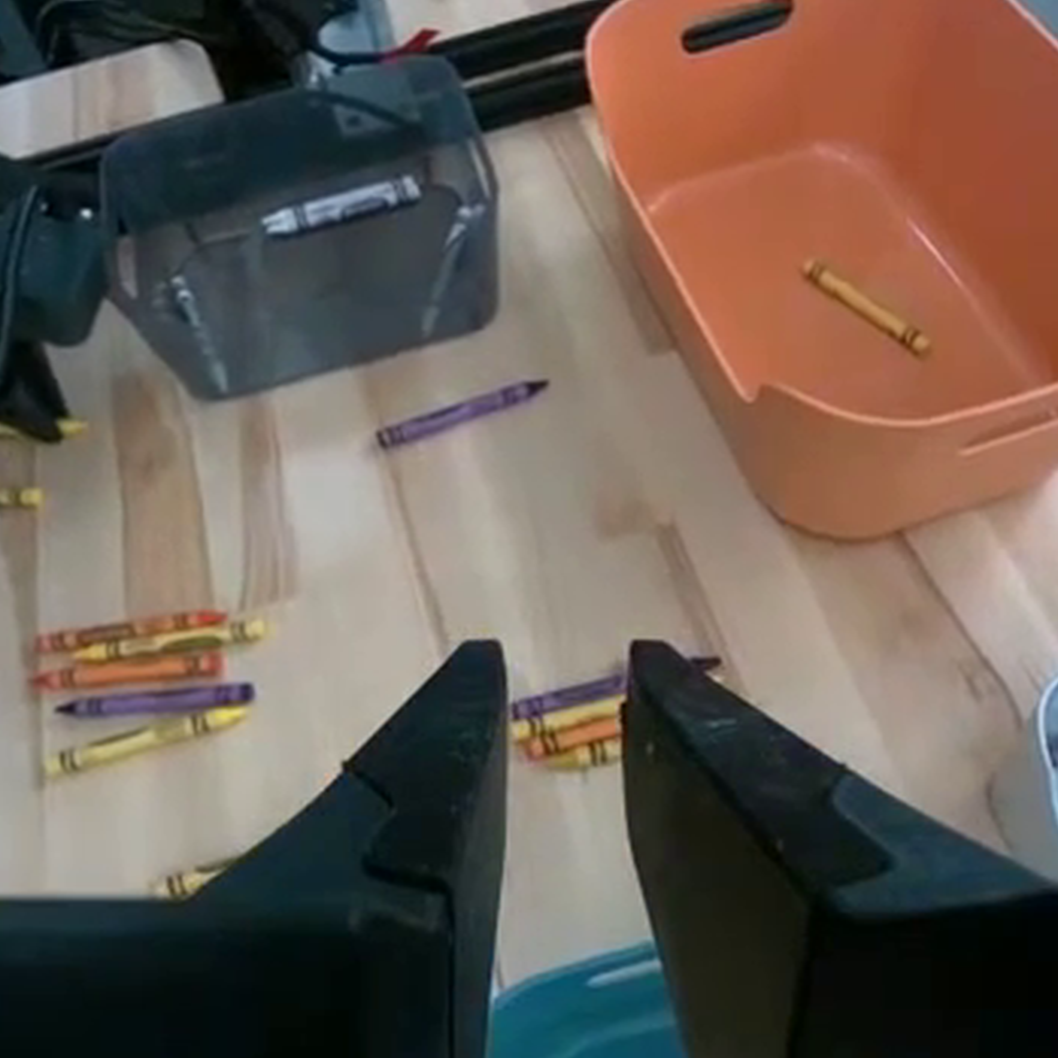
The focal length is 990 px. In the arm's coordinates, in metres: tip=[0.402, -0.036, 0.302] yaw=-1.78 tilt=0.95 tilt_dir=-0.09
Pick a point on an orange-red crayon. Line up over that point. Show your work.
Orange-red crayon: pixel (174, 668)
Where the gripper would land: (646, 1034)
Gap right in the image ≈ -0.202 m
Gap up in the image ≈ 0.150 m
Image right, in the arm's axes = (cos(yaw), sin(yaw)) = (cos(-1.78), sin(-1.78)) = (-0.208, -0.978)
Image up, in the arm's axes = (-sin(yaw), cos(yaw)) = (0.978, -0.208)
Move = gap right × image right + gap up × image up = -0.202 × (-0.208, -0.978) + 0.150 × (0.978, -0.208) = (0.189, 0.166) m
New position = tip + move = (0.402, -0.036) + (0.189, 0.166) = (0.591, 0.130) m
Distance to move = √(0.189² + 0.166²) = 0.252 m
Lined up to begin with (within 0.02 m)? 0.252 ≥ 0.02, so no
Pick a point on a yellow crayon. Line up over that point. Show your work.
Yellow crayon: pixel (247, 629)
Where the gripper would land: (646, 1034)
Gap right in the image ≈ -0.170 m
Gap up in the image ≈ 0.169 m
Image right, in the arm's axes = (cos(yaw), sin(yaw)) = (cos(-1.78), sin(-1.78)) = (-0.208, -0.978)
Image up, in the arm's axes = (-sin(yaw), cos(yaw)) = (0.978, -0.208)
Move = gap right × image right + gap up × image up = -0.170 × (-0.208, -0.978) + 0.169 × (0.978, -0.208) = (0.201, 0.131) m
New position = tip + move = (0.402, -0.036) + (0.201, 0.131) = (0.603, 0.095) m
Distance to move = √(0.201² + 0.131²) = 0.240 m
Lined up to begin with (within 0.02 m)? 0.240 ≥ 0.02, so no
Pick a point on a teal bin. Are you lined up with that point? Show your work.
Teal bin: pixel (577, 1023)
Where the gripper would land: (646, 1034)
Gap right in the image ≈ -0.024 m
Gap up in the image ≈ 0.001 m
Image right, in the arm's axes = (cos(yaw), sin(yaw)) = (cos(-1.78), sin(-1.78)) = (-0.208, -0.978)
Image up, in the arm's axes = (-sin(yaw), cos(yaw)) = (0.978, -0.208)
Move = gap right × image right + gap up × image up = -0.024 × (-0.208, -0.978) + 0.001 × (0.978, -0.208) = (0.006, 0.023) m
New position = tip + move = (0.402, -0.036) + (0.006, 0.023) = (0.408, -0.013) m
Distance to move = √(0.006² + 0.023²) = 0.024 m
Lined up (within 0.02 m)? 0.024 ≥ 0.02, so no
